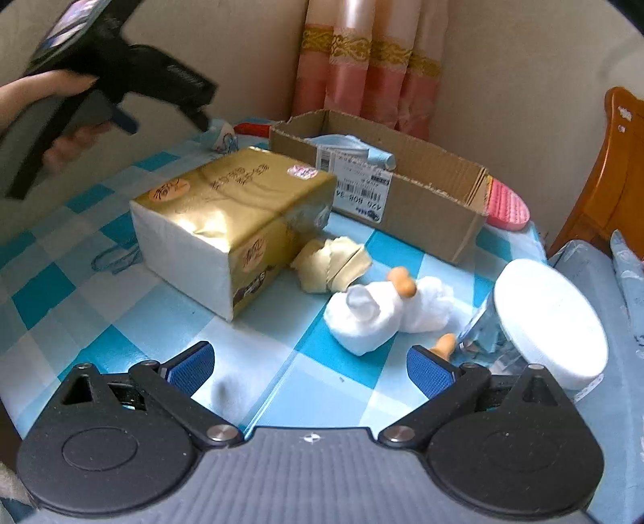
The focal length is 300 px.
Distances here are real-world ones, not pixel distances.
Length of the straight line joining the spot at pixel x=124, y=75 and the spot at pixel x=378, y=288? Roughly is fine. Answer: 23 centimeters
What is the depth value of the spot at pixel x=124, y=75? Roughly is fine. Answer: 15 centimeters
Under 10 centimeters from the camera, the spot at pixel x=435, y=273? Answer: no
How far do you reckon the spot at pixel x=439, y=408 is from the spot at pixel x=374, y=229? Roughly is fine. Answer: 24 centimeters
